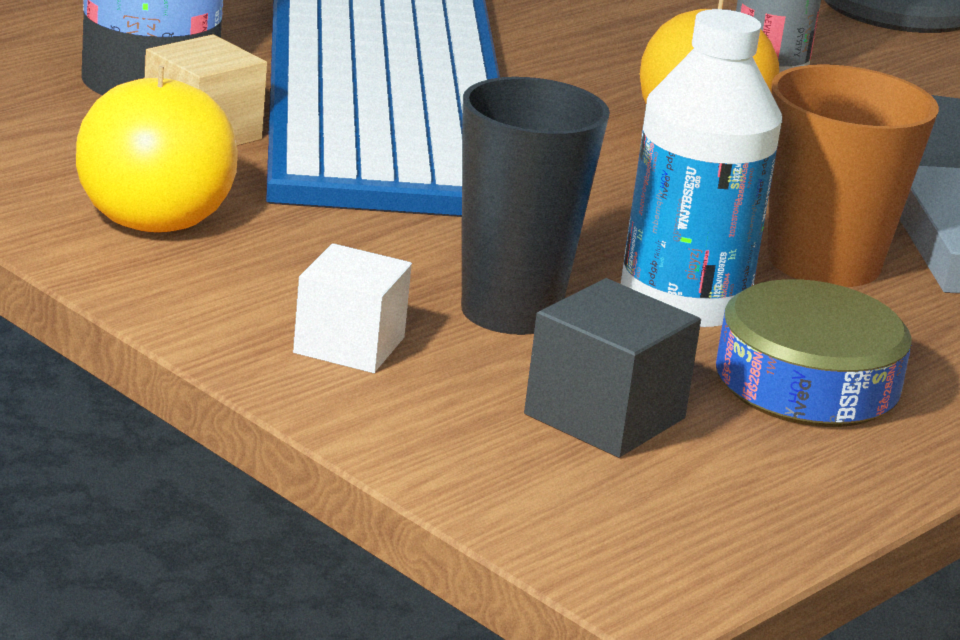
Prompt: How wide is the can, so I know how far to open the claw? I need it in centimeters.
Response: 8.4 centimeters

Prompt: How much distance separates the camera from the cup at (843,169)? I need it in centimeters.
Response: 117.3 centimeters

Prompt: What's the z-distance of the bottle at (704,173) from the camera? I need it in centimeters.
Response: 112.0 centimeters

